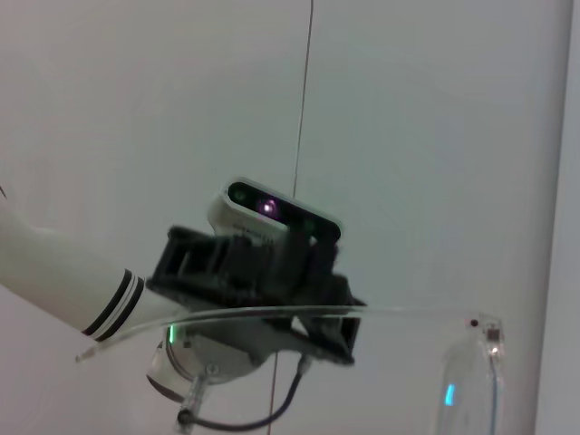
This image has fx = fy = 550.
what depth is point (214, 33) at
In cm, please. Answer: The camera is 64.9cm from point (214, 33).
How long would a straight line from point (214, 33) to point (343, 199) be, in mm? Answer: Around 248mm, point to point.
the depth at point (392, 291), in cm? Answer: About 65.7cm.
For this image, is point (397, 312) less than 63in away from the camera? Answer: Yep.
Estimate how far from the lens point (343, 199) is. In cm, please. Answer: Approximately 65.4cm.
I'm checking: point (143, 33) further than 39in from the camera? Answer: Nope.
